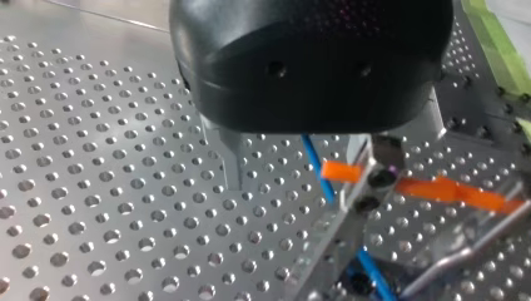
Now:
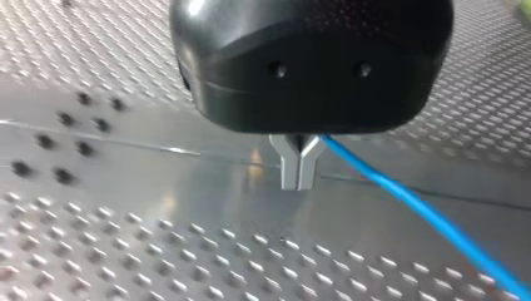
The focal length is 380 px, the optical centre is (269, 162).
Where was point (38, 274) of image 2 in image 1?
out of view
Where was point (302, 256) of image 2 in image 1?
[161, 83]
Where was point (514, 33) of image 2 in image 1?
out of view
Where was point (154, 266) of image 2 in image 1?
[43, 74]
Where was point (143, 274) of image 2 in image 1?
[33, 77]
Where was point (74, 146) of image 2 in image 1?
out of view
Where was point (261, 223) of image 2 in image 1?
[135, 61]
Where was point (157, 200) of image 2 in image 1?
[55, 36]
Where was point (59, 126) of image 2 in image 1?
out of view
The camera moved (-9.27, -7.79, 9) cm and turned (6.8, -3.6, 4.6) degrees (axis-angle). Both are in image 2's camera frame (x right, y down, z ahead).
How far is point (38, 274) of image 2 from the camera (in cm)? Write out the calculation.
In image 1: out of view, so can't triangulate
Estimated depth ≈ 20.9 cm
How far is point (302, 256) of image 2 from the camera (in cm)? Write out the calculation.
In image 1: (161, 83)
Lens distortion: small
Without the rotation = (161, 83) rotated by (-6.8, 3.6, -4.6) degrees = (184, 138)
Parallax in x = 184 - 302 = -118 px
Pixels from centre = 184 - 269 = -85 px
Depth = (focal length · move right - pixels from centre · move ahead) / parallax = (380 · (-9.27) - (-85) · 9) / (-118) = (-3522.6 - (-765)) / (-118) = -2757.6 / (-118) = 23.4 cm
